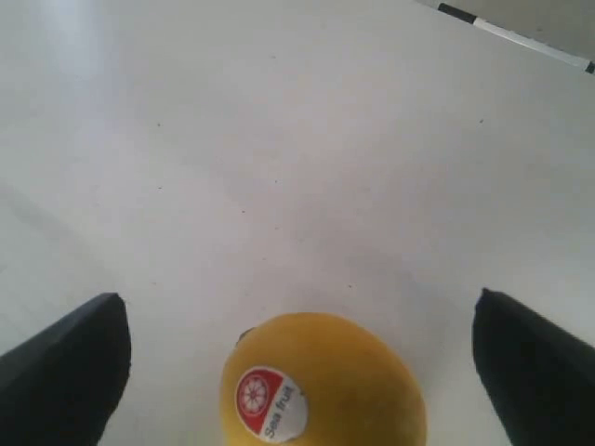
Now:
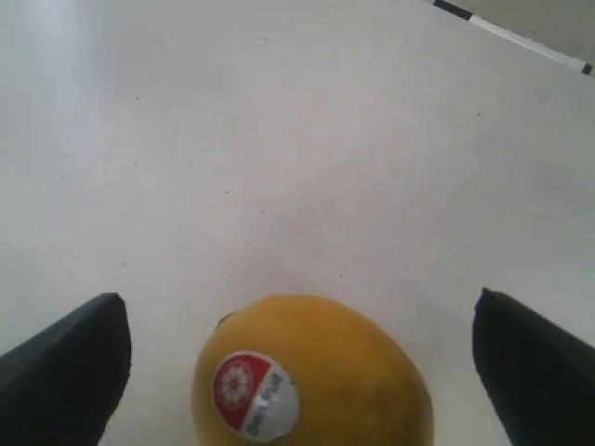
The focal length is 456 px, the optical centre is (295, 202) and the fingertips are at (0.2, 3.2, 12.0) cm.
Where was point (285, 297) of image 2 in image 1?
[296, 316]
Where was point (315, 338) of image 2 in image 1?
[321, 354]
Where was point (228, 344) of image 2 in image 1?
[247, 359]
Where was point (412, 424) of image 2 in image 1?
[404, 427]
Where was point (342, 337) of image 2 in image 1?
[345, 353]
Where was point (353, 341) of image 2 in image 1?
[355, 356]
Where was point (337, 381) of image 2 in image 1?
[340, 392]
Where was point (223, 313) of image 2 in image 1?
[242, 328]
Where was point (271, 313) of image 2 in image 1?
[283, 332]
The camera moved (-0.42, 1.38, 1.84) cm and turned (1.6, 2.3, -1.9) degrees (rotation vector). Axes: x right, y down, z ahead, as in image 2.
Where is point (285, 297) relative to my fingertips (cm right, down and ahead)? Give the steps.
Match in image 1: (296, 316)
Lens distortion: small
Corrected for the turn = (296, 316) rotated by (-1.6, -2.3, 1.9) degrees = (274, 329)
Shift in y = 329 − 297 = 32 px
Pixels from centre = 329 − 202 = 127 px
Depth = (focal length × move down − pixels from centre × move ahead) ÷ shift = (456 × 1.38 − 127 × 1.84) ÷ 32 = (629.28 − 233.68) ÷ 32 = 395.6 ÷ 32 = 12.4 cm
Right of the camera = (x − centre x) × depth ÷ focal length = (285 − 295) × 12.4 ÷ 456 = -0.3 cm
Down from the camera = (y − centre y) × depth ÷ focal length = (297 − 202) × 12.4 ÷ 456 = 2.6 cm
Offset = (right, down, depth) − fingertips = (-0.3, 2.6, 12.4) − (0.2, 3.2, 12.0) = (-0.5, -0.6, 0.4) cm
Between the fingers? maybe
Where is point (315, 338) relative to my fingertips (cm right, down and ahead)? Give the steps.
Match in image 1: (321, 354)
Lens distortion: small
Corrected for the turn = (321, 354) rotated by (-1.6, -2.3, 1.9) degrees = (298, 369)
Shift in y = 369 − 338 = 31 px
Pixels from centre = 369 − 202 = 167 px
Depth = (focal length × move down − pixels from centre × move ahead) ÷ shift = (456 × 1.38 − 167 × 1.84) ÷ 31 = (629.28 − 307.28) ÷ 31 = 322 ÷ 31 = 10.4 cm
Right of the camera = (x − centre x) × depth ÷ focal length = (315 − 295) × 10.4 ÷ 456 = 0.5 cm
Down from the camera = (y − centre y) × depth ÷ focal length = (338 − 202) × 10.4 ÷ 456 = 3.1 cm
Offset = (right, down, depth) − fingertips = (0.5, 3.1, 10.4) − (0.2, 3.2, 12.0) = (0.3, -0.1, -1.6) cm
Between the fingers? yes
